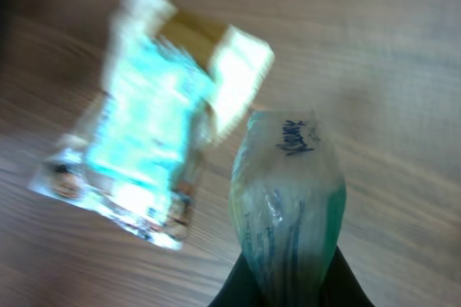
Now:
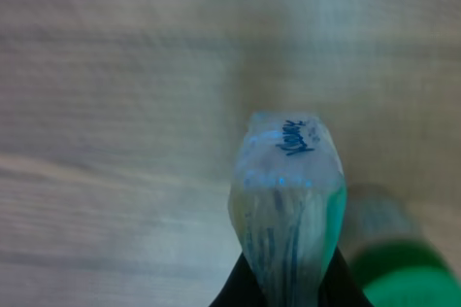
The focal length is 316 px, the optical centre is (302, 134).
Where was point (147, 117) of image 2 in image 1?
[366, 100]
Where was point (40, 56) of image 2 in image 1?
[314, 51]
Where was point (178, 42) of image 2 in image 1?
[402, 53]
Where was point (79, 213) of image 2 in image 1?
hidden
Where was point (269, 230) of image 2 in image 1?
moved
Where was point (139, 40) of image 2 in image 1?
[377, 49]
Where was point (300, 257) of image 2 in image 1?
moved
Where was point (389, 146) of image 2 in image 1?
out of view
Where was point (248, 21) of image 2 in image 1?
[455, 47]
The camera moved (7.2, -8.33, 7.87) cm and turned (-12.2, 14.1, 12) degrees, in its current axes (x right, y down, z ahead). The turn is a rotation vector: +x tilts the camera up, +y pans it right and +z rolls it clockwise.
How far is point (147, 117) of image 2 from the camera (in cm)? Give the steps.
Match in image 1: (366, 100)
Lens distortion: small
Corrected for the turn = (366, 100) rotated by (12.2, -14.1, -12) degrees = (273, 26)
Disparity in x = 273 - 147 = 126 px
Pixels from centre = 273 - 302 = -29 px
Depth = (focal length × move right - pixels from centre × move ahead) / disparity = (316 × 7.2 - (-29) × 7.87) / 126 = (2275.2 - (-228.23)) / 126 = 2503.43 / 126 = 19.9 cm
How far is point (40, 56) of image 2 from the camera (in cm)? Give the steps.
Match in image 1: (314, 51)
Lens distortion: small
Corrected for the turn = (314, 51) rotated by (12.2, -14.1, -12) degrees = (206, -22)
Disparity in x = 206 - 40 = 166 px
Pixels from centre = 206 - 302 = -96 px
Depth = (focal length × move right - pixels from centre × move ahead) / disparity = (316 × 7.2 - (-96) × 7.87) / 166 = (2275.2 - (-755.52)) / 166 = 3030.72 / 166 = 18.3 cm
